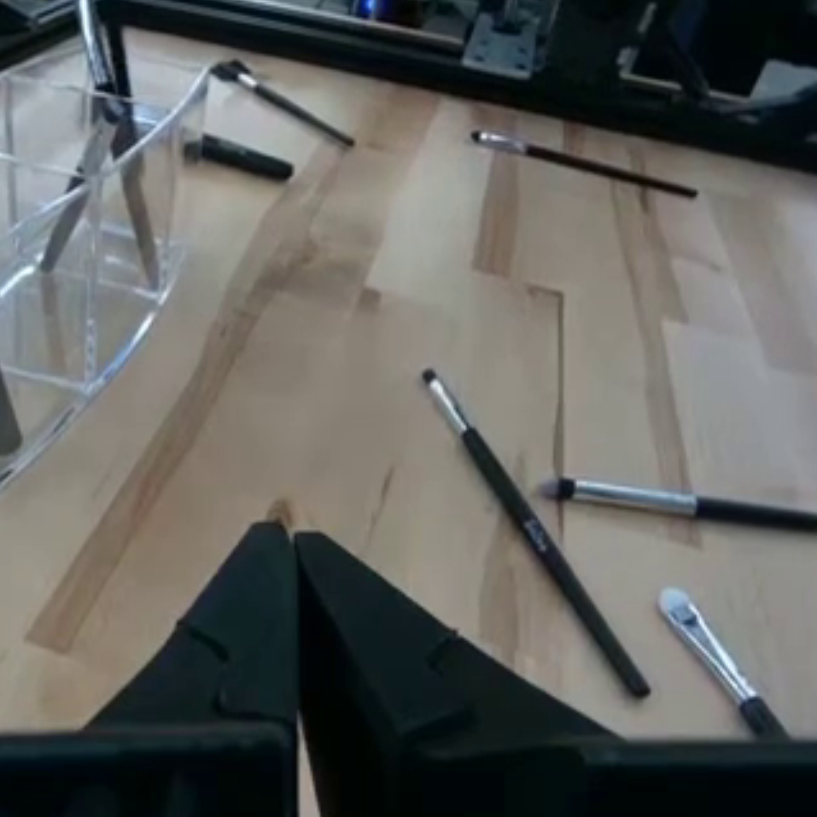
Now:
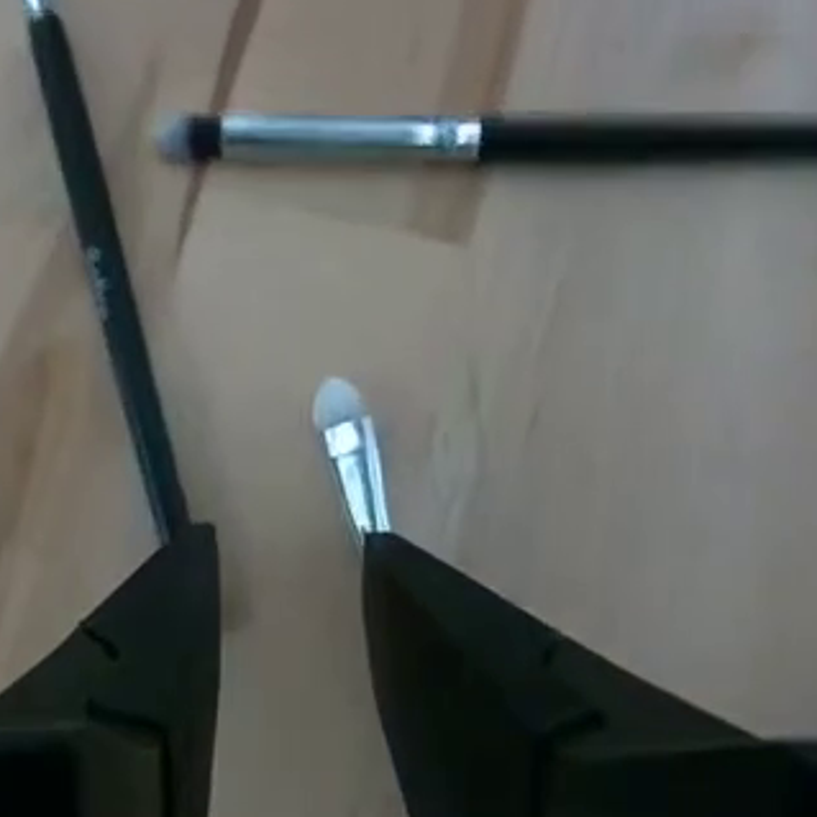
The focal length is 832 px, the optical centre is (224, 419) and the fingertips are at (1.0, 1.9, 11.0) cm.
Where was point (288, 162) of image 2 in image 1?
[603, 504]
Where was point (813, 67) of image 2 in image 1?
out of view
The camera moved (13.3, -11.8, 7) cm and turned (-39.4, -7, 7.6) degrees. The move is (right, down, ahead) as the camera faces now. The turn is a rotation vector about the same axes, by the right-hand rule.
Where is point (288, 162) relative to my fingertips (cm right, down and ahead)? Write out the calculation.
Same point in image 1: (603, 504)
Lens distortion: small
Corrected for the turn = (603, 504) rotated by (39.4, 7, -7.6) degrees = (809, -237)
Parallax in x = 809 - 288 = 521 px
Pixels from centre = 809 - 224 = 585 px
Depth = (focal length × move right - pixels from centre × move ahead) / parallax = (832 × 13.3 - 585 × 7) / 521 = (11065.6 - 4095) / 521 = 6970.6 / 521 = 13.4 cm
Right of the camera = (x - centre x) × depth / focal length = (288 - 224) × 13.4 / 832 = 1.0 cm
Down from the camera = (y - centre y) × depth / focal length = (162 - 419) × 13.4 / 832 = -4.1 cm
Offset = (right, down, depth) - fingertips = (1.0, -4.1, 13.4) - (1.0, 1.9, 11.0) = (0.0, -6.0, 2.4) cm
Between the fingers? no
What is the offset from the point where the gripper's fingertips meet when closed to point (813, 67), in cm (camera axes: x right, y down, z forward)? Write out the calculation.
Same point in image 1: out of view, so can't triangulate
Estimated depth ≈ 13.1 cm
Right of the camera = (x - centre x) × depth / focal length = (813 - 224) × 13.1 / 832 = 9.3 cm
Down from the camera = (y - centre y) × depth / focal length = (67 - 419) × 13.1 / 832 = -5.5 cm
Offset = (right, down, depth) - fingertips = (9.3, -5.5, 13.1) - (1.0, 1.9, 11.0) = (8.3, -7.4, 2.1) cm
Between the fingers? no
